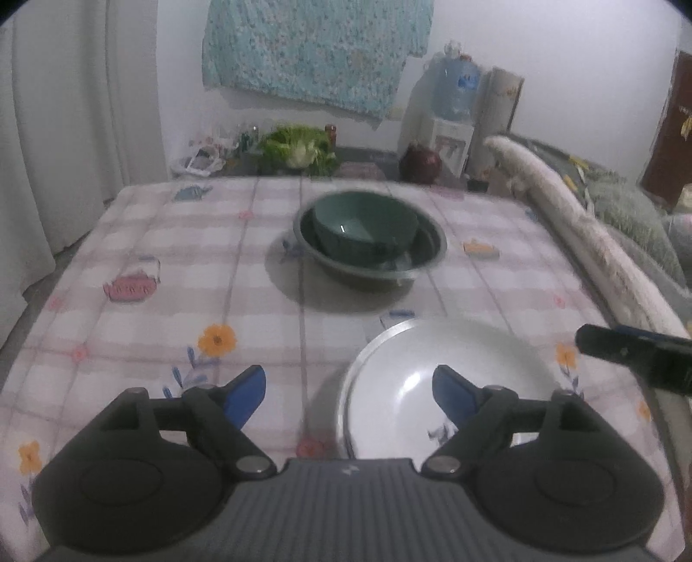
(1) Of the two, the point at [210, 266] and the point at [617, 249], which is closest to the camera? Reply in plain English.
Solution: Comparing the point at [210, 266] and the point at [617, 249], the smaller distance from the camera belongs to the point at [210, 266].
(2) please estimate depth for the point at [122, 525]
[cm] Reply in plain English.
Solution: In camera coordinates, the point at [122, 525] has a depth of 3.4 centimeters.
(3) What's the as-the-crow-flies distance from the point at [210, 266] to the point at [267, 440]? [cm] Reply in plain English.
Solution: The straight-line distance between the point at [210, 266] and the point at [267, 440] is 20.7 centimeters.
